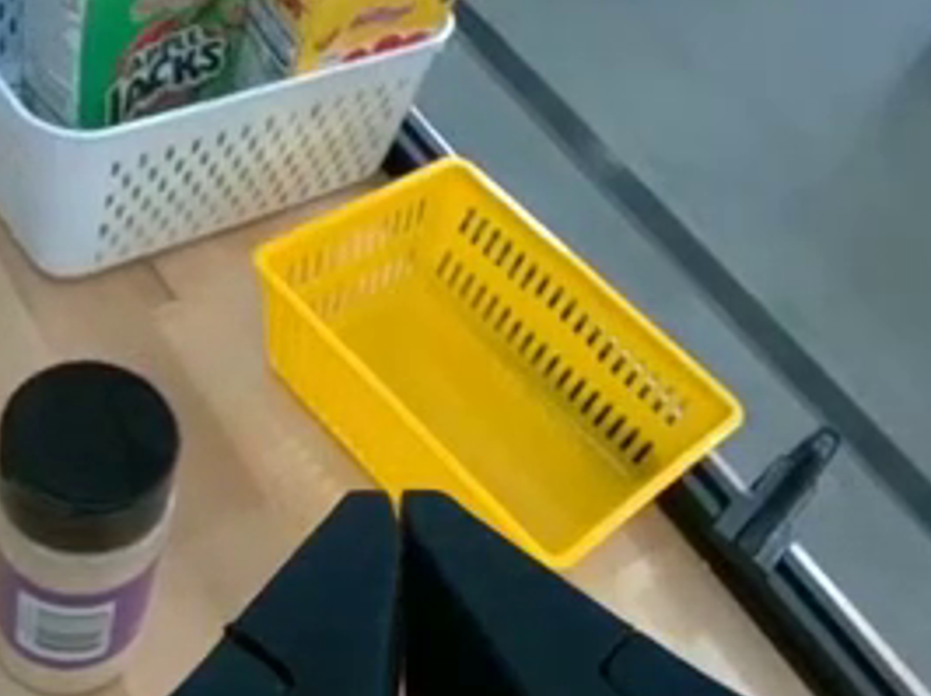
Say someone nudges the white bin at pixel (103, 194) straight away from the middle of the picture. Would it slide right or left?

left

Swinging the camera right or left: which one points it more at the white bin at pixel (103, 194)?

left

